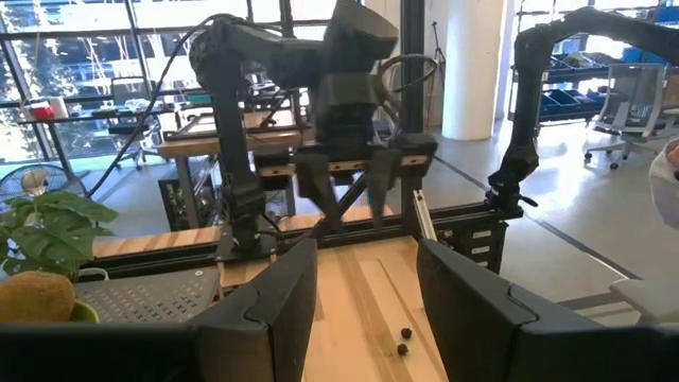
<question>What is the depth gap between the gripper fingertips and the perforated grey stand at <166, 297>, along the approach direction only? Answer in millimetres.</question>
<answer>About 237 mm.</answer>
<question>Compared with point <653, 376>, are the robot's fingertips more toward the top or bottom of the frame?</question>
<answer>The robot's fingertips are nearer the top of the frame than point <653, 376>.</answer>
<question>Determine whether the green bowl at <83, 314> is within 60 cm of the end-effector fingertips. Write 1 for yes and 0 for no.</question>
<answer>1</answer>
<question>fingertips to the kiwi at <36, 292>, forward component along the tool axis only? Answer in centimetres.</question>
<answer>About 11 cm, forward only.</answer>
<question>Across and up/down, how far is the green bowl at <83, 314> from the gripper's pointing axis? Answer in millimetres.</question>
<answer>Move 217 mm to the left and 127 mm down.</answer>
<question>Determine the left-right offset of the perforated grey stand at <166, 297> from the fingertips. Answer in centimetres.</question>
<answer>Roughly 22 cm to the left.</answer>
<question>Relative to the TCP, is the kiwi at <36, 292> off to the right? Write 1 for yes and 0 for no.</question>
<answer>0</answer>
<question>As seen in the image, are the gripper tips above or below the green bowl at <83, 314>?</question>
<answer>The gripper tips appear above the green bowl at <83, 314> in the image.</answer>
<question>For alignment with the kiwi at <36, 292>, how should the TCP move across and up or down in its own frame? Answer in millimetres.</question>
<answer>The alignment correction needed for the kiwi at <36, 292> in gripper coordinates is 233 mm to the left and 96 mm down.</answer>
